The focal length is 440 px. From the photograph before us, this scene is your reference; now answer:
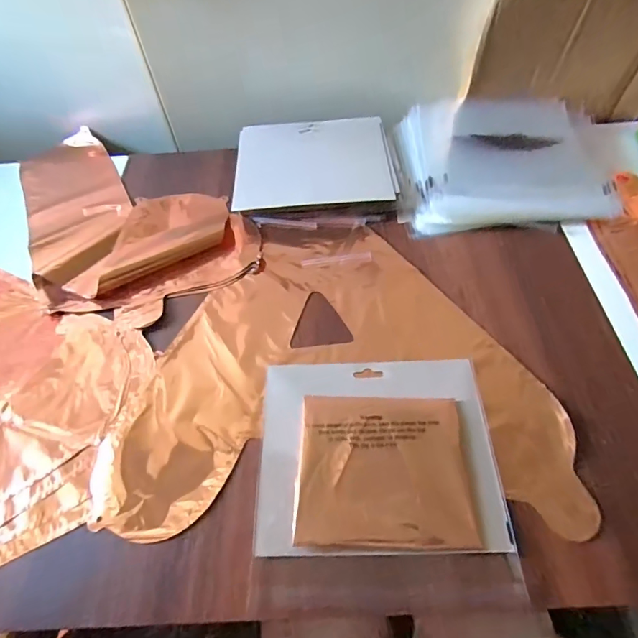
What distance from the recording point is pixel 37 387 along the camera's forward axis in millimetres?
428

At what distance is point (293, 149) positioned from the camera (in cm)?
61.7

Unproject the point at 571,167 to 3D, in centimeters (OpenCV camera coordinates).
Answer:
(30.7, -18.4, 53.0)

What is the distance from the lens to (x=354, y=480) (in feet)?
1.149

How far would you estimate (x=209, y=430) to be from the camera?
0.389 meters

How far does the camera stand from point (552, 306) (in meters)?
0.450

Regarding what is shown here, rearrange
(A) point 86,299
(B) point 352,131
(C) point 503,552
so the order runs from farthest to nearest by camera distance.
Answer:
1. (B) point 352,131
2. (A) point 86,299
3. (C) point 503,552

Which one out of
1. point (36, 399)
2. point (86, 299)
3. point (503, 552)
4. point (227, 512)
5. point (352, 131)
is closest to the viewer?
point (503, 552)

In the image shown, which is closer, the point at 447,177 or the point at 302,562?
the point at 302,562

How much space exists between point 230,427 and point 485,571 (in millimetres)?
228

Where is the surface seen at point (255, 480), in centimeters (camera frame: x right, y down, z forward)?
(-5.3, 13.5, 36.4)

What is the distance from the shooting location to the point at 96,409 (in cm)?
40.9

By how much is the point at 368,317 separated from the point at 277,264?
0.414 ft

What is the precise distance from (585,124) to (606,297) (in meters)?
0.279

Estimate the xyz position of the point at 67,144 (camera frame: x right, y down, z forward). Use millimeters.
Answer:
(-387, -269, 671)

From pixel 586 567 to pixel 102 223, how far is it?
0.608m

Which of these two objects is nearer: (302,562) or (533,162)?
(302,562)

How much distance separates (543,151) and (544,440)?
0.368 m

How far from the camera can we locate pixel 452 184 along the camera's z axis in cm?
53.0

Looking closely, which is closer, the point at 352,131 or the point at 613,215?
the point at 613,215

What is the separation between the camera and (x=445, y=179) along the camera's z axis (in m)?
0.533

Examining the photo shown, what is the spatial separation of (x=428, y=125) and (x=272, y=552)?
54.5 cm

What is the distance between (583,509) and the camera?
1.100ft
